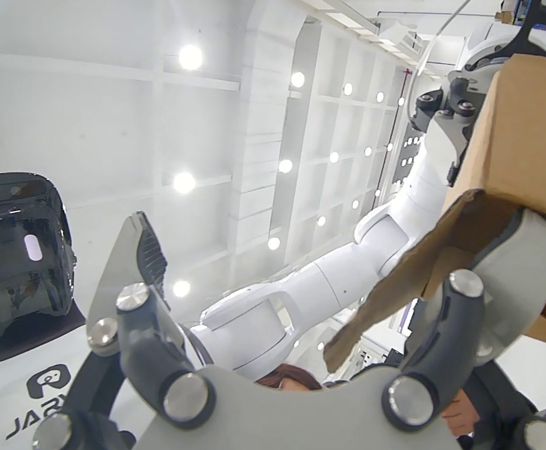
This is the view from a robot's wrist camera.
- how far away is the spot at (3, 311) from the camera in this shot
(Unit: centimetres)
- 37.6 centimetres
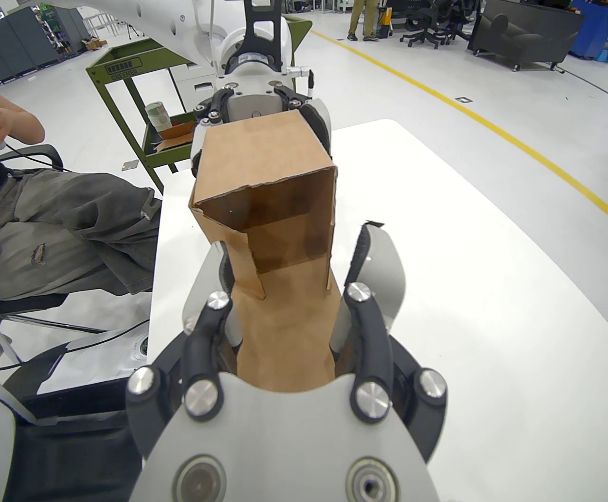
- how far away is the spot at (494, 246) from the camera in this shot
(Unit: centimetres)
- 33.2 centimetres
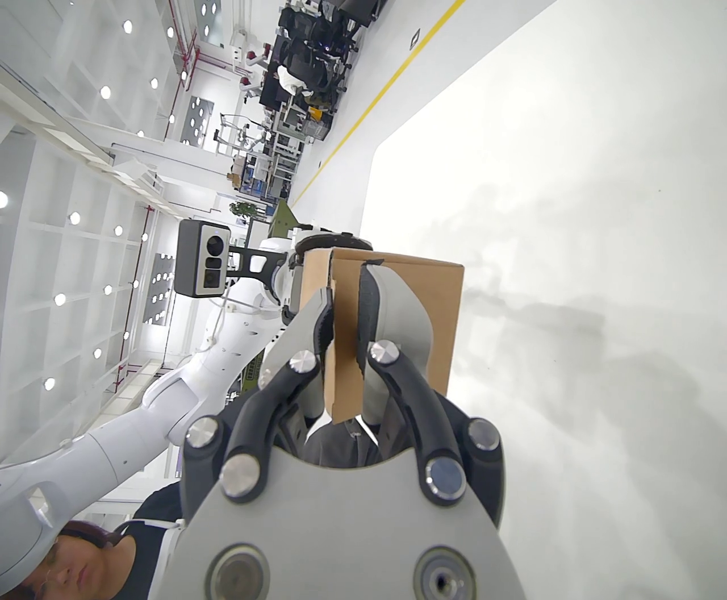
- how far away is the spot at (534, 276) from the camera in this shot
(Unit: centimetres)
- 24.9 centimetres
